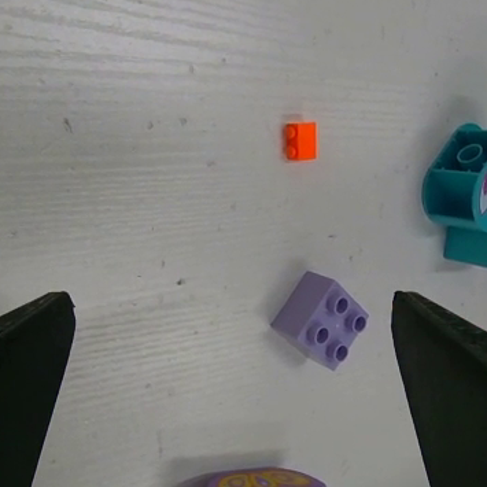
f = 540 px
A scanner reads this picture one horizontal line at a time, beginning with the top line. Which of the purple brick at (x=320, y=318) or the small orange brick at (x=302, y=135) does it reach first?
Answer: the small orange brick
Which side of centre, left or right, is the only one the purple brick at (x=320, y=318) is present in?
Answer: right
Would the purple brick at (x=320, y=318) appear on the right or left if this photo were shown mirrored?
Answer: left
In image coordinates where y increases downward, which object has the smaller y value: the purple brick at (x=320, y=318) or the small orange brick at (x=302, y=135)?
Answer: the small orange brick
